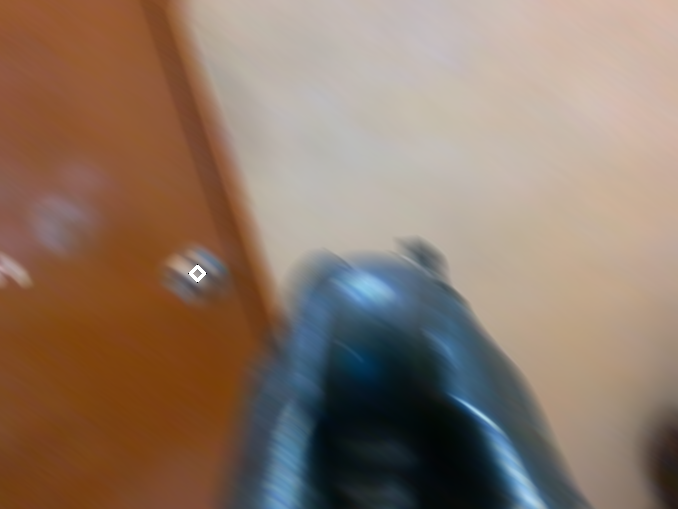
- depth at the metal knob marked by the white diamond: 58.4 centimeters
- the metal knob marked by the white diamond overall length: 7.9 centimeters
